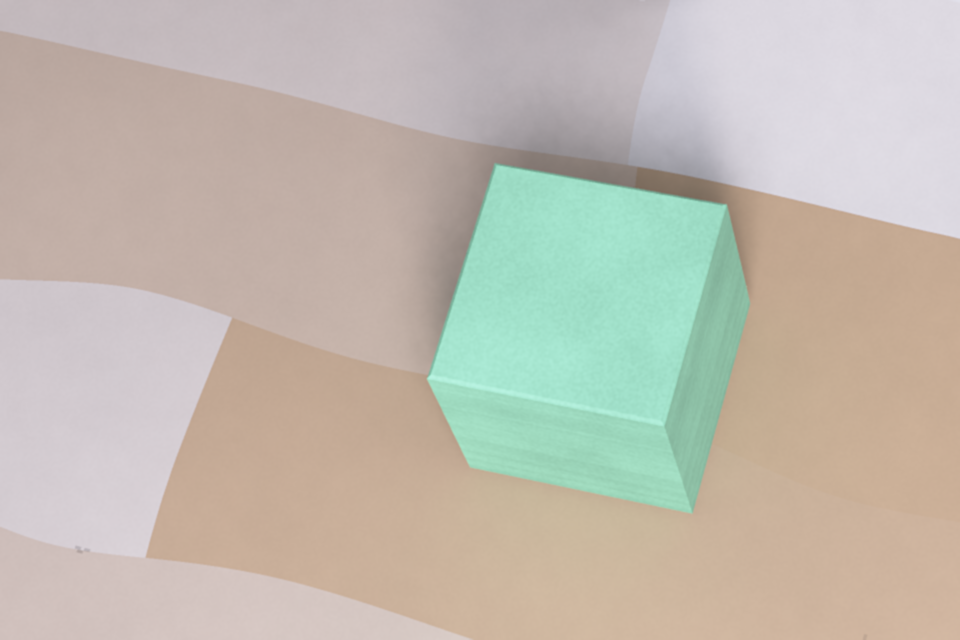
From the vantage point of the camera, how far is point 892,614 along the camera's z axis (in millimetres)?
600

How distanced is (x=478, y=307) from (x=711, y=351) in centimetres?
4.8

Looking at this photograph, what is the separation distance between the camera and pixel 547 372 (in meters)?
0.582

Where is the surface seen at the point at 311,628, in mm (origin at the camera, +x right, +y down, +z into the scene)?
(-34, 62, 620)

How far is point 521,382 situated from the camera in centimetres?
58.2

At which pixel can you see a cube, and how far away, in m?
(592,336), 0.584 m

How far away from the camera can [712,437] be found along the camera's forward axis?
620 millimetres

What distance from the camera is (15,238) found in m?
0.670

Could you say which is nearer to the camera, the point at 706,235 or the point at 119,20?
the point at 706,235

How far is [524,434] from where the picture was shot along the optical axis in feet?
1.969

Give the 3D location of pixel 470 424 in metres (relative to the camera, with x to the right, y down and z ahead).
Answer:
(-0.002, 0.020, 0.604)

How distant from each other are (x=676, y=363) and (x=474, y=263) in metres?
0.045

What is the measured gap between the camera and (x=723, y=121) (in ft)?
2.136

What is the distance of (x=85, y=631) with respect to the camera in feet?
2.062

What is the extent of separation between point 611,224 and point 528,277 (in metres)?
0.019

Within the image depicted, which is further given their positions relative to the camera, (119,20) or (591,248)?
(119,20)

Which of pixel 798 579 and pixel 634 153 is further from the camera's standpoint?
pixel 634 153

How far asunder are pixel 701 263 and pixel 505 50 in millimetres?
102
